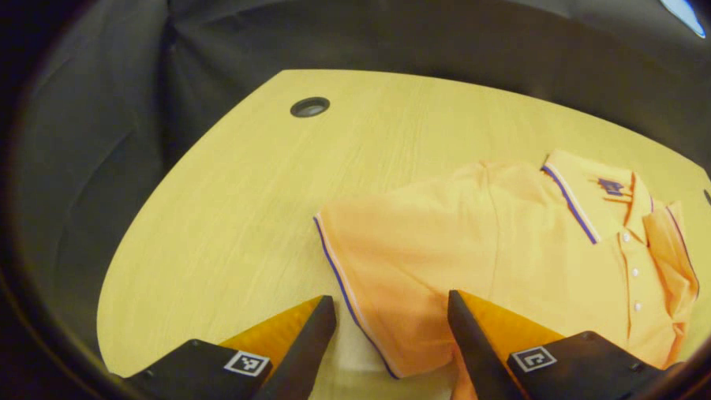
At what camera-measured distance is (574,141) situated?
24.3 cm

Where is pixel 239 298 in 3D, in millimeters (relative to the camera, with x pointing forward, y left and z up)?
(167, 92, -86)

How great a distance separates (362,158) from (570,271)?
23.4cm

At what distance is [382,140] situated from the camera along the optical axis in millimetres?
262

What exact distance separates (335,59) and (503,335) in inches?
19.54

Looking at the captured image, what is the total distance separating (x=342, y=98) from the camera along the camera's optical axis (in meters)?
0.327

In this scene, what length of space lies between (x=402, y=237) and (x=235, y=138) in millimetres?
251

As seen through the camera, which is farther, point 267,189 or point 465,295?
point 267,189

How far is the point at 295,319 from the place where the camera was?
118 mm

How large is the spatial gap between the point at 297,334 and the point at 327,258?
8.7cm

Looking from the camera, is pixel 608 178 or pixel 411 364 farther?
pixel 608 178

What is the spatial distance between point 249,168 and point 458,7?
1.305ft

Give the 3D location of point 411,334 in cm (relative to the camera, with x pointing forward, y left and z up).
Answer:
(14.3, -3.3, -10.2)

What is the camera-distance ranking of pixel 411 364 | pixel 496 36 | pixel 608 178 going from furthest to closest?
pixel 496 36, pixel 608 178, pixel 411 364

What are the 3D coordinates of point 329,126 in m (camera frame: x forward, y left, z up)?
(0.286, 0.033, 0.097)

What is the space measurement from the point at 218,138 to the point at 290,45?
0.267m

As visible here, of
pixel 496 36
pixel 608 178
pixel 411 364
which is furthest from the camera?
pixel 496 36

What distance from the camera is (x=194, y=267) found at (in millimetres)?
186

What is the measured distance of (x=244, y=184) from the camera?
0.787ft

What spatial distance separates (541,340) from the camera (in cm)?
6.9

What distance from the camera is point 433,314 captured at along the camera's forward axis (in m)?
0.152

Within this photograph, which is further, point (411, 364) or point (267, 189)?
point (267, 189)

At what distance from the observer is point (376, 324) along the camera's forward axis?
14.8 cm
